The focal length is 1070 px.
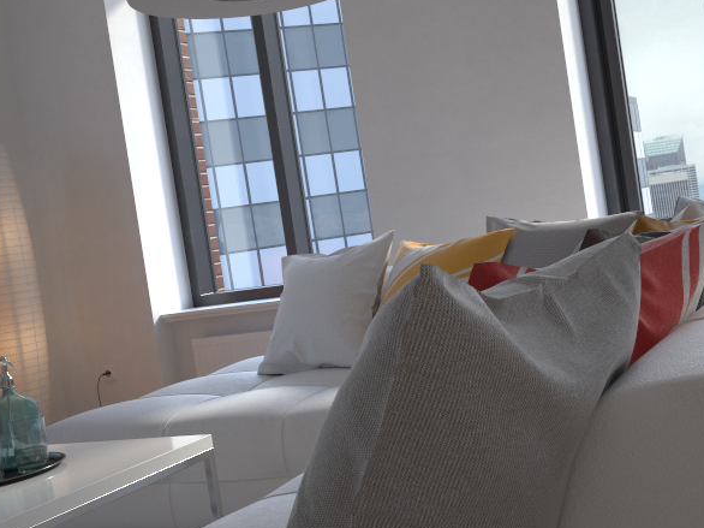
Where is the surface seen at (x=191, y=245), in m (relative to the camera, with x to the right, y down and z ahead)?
(-0.84, -0.10, 5.74)

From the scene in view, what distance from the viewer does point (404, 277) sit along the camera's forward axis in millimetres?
3526

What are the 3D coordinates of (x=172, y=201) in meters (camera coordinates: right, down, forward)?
(-0.94, -0.33, 5.72)

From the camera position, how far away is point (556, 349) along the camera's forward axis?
0.88 m

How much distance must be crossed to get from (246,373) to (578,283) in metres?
2.92

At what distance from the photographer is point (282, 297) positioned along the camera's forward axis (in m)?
3.81

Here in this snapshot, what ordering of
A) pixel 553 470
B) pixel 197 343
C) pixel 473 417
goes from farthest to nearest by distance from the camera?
1. pixel 197 343
2. pixel 553 470
3. pixel 473 417

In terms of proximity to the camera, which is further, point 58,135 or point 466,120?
point 58,135

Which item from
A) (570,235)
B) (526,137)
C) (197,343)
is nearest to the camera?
(570,235)

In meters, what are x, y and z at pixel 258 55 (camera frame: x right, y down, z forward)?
(-0.47, -1.05, 5.44)

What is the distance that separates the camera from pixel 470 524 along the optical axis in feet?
2.57

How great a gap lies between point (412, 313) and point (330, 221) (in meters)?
4.79

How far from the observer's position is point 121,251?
553 centimetres

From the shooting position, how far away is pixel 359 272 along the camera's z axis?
3656mm

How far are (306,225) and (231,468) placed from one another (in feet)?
8.54

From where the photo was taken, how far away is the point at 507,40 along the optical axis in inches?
176

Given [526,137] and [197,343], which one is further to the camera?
[197,343]

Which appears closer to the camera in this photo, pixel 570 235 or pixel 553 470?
pixel 553 470

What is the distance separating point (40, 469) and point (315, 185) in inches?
126

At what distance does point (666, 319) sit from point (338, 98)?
167 inches

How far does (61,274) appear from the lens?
18.8ft

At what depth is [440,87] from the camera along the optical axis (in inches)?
182

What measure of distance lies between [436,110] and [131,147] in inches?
66.8
